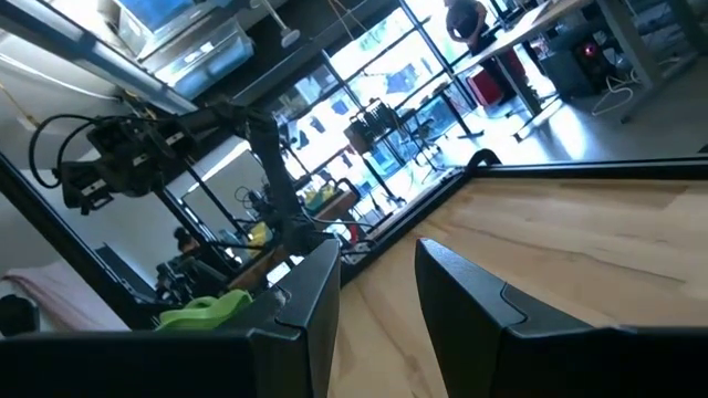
1. What's the range from the camera to pixel (456, 262), in m?
Estimated at 0.09 m.
2. Distance of pixel (591, 217) relative to pixel (538, 117), in m?
Best guess: 3.63 m.
3. Measure the straight-line distance from pixel (260, 54) to pixel (456, 262). Answer in m.
Around 4.68 m, point to point.
4. How far are pixel (523, 38) and pixel (430, 113) from each other, in m?
Just about 1.67 m.
5. Need to know the nearer one: pixel (523, 38) or pixel (260, 54).
Pixel (523, 38) is closer to the camera.
6. What's the z-distance of pixel (538, 117) from the camera, in m?
3.59 m.
